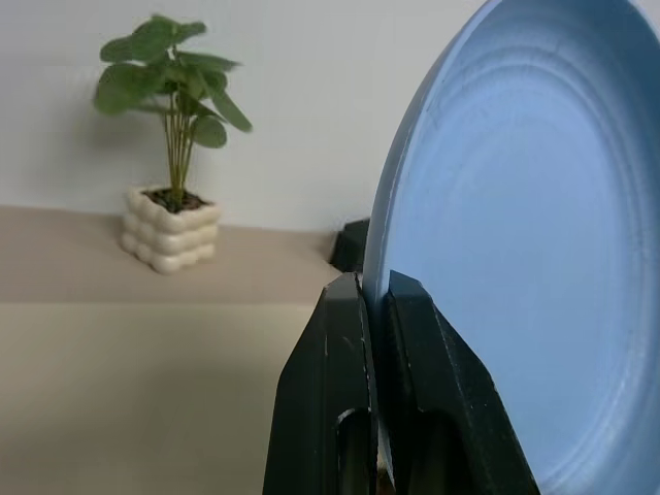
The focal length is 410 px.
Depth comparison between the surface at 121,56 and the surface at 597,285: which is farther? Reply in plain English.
The surface at 121,56 sits farther back.
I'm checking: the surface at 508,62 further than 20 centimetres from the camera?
no
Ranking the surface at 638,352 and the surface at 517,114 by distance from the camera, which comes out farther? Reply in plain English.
The more distant is the surface at 638,352.
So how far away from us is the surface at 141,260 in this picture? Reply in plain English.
Depth: 49.2 centimetres.
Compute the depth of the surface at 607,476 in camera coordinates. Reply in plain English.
The camera is 16.1 centimetres from the surface at 607,476.
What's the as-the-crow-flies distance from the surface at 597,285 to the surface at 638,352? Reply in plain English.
Around 4.0 centimetres.
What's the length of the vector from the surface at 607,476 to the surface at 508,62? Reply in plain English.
The distance is about 16.5 centimetres.
